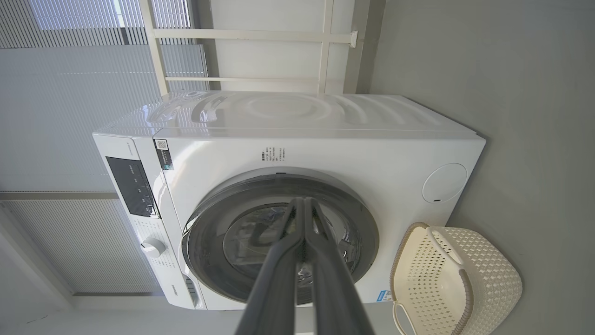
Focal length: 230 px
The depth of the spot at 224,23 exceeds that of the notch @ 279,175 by 64.5 cm.
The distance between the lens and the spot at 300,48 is 116.3 cm.
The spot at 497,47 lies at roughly 45.0 cm from the camera.
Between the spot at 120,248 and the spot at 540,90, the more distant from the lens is the spot at 120,248.
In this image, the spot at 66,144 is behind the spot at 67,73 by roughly 17.3 cm.
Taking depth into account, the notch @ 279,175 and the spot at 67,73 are 146.7 cm apart.
